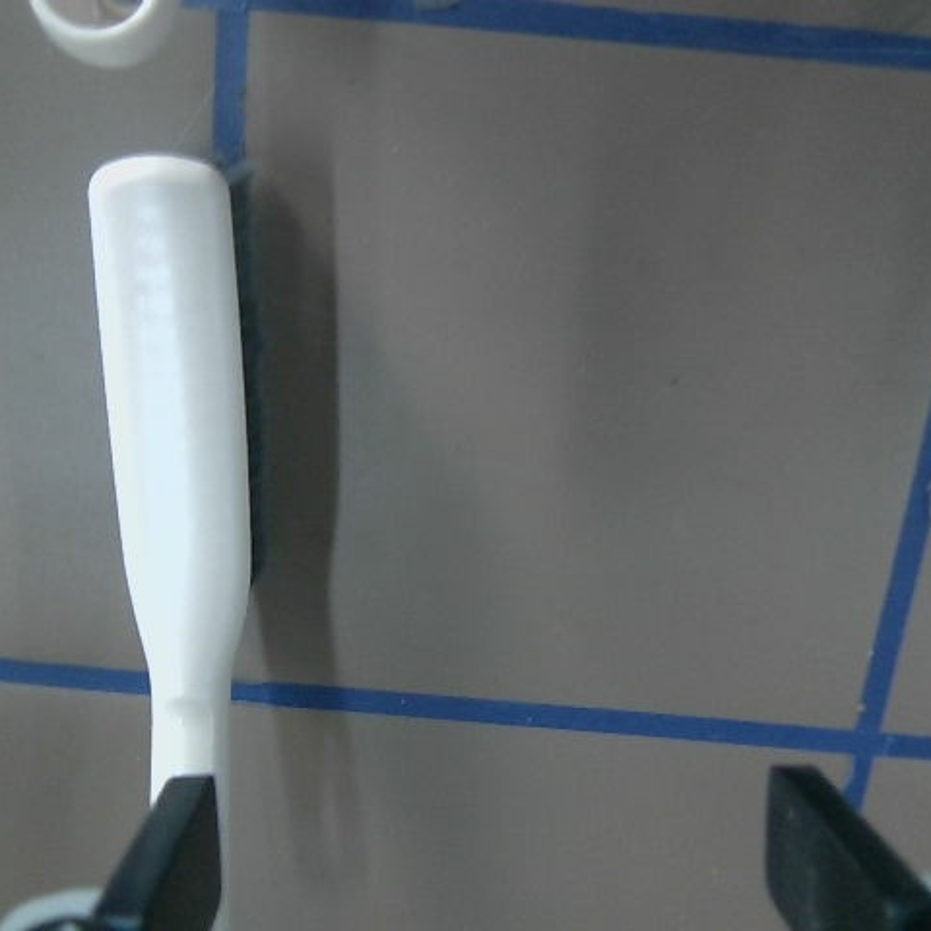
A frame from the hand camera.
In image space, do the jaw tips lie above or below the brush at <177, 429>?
In the picture, the jaw tips are below the brush at <177, 429>.
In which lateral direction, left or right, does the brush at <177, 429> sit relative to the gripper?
Looks like left.
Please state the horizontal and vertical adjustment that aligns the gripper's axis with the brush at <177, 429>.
Move the gripper 3.2 inches left and 2.4 inches up.
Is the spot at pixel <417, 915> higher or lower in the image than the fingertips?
In the image, the spot at pixel <417, 915> appears lower than the fingertips.
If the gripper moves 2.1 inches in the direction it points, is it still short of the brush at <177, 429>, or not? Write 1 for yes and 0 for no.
1
